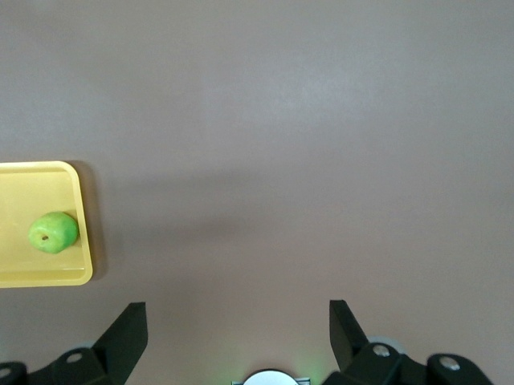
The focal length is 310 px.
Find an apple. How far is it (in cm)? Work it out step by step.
Location: (54, 233)
Edge pixels: (43, 216), (63, 249)
Size in pixels = sqrt((63 - 43)**2 + (249 - 216)**2) = 39 px
Physical size ~ 7.5 cm
Distance from the camera = focal length * physical size / size in pixels = 310 * 7.5 / 39 = 59.6 cm
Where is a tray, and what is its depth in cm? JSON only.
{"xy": [40, 276], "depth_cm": 66.3}
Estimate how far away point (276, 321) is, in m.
0.699
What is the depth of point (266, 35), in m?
0.577
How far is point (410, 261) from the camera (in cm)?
66.7
